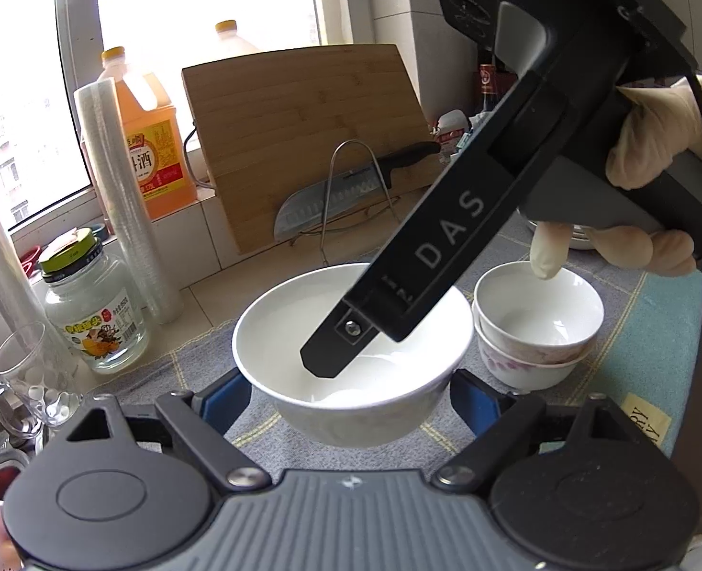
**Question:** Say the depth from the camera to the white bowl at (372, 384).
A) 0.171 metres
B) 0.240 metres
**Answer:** A)

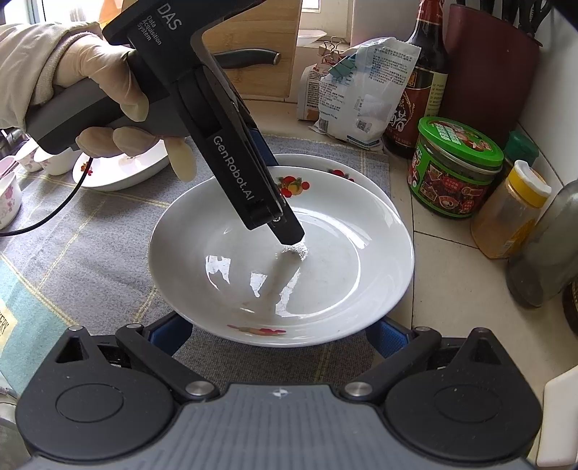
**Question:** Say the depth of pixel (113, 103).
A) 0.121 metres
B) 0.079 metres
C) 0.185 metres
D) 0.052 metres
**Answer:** A)

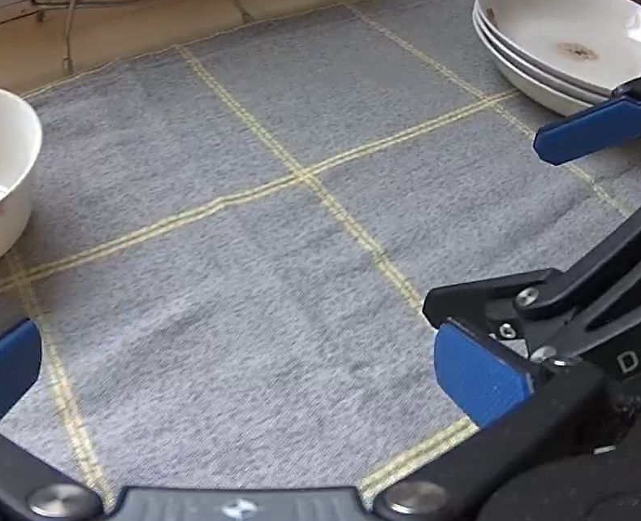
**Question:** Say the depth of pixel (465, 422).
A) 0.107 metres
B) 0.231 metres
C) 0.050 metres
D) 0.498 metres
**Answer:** B)

